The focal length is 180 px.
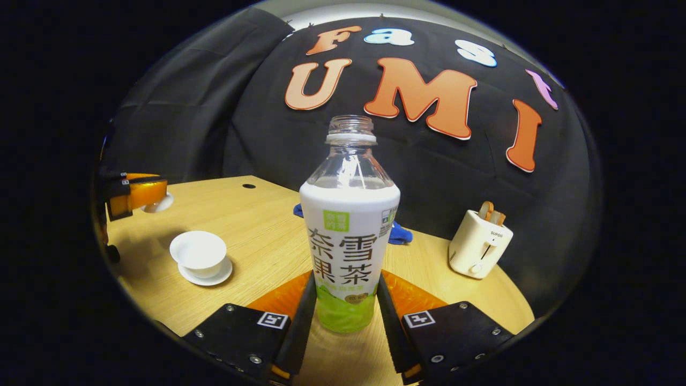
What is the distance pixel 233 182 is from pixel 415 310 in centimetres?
78.6

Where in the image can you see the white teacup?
(199, 253)

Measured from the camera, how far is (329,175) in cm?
8.7

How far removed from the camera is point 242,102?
766 mm

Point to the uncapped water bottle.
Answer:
[349,236]

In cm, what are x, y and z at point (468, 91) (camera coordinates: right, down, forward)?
(41.5, -40.2, 35.0)

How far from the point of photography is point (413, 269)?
0.337 meters

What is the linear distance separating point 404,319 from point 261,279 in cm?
23.5

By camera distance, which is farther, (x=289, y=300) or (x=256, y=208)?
(x=256, y=208)

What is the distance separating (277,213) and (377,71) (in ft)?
2.203

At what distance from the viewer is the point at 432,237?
0.530 m

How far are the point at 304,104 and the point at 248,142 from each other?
389 mm

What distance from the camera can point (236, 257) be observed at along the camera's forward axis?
0.249 meters

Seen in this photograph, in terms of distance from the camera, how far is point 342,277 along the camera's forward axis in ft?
0.305

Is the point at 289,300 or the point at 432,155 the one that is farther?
the point at 432,155

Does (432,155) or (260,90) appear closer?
(432,155)

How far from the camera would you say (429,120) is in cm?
43.9

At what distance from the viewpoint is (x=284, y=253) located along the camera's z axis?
1.000 feet

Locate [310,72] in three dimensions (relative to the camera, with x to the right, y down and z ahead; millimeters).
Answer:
(-159, -657, 581)
